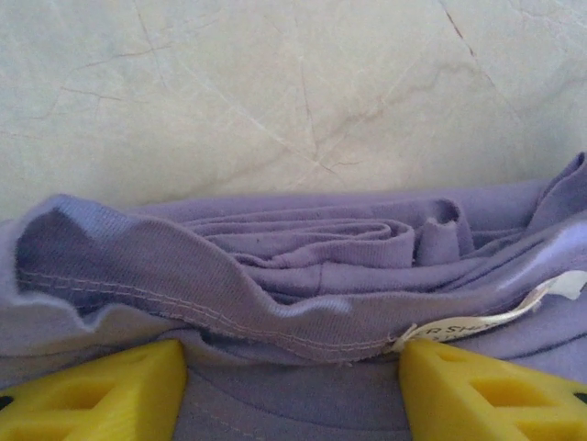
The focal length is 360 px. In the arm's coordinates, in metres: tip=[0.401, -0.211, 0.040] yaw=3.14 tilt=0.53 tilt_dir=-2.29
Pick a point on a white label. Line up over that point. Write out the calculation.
White label: at (486, 321)
Going straight down, the gripper lands at: (291, 358)
Offset right in the picture: about 0.044 m
Offset up in the picture: about 0.010 m
Picture right, in the arm's axes = (cos(yaw), sin(yaw)) = (cos(3.14), sin(3.14)) = (-1.000, 0.002)
Picture up, in the arm's axes = (-sin(yaw), cos(yaw)) = (-0.002, -1.000)
Move = offset right * picture right + offset up * picture up = 0.044 * (-1.000, 0.002) + 0.010 * (-0.002, -1.000) = (-0.044, -0.010) m
Goal = tip + move = (0.401, -0.211) + (-0.044, -0.010) = (0.357, -0.221) m
Distance to move = sqrt((-0.044)^2 + (-0.010)^2) = 0.045 m
Lined up already (within 0.02 m)? 0.045 >= 0.02, so no
